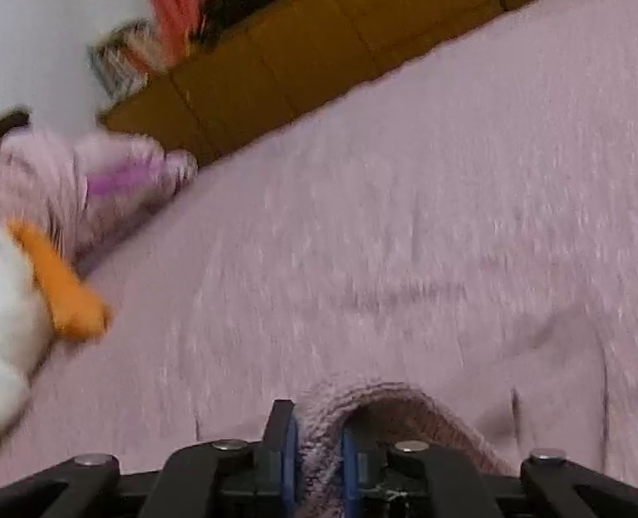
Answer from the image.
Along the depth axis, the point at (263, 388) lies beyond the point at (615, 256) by 12.4 centimeters.
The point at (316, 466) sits 12.3 centimeters from the camera.
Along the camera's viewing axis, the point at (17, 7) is 240.8 centimeters out.
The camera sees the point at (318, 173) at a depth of 103.0 centimeters.
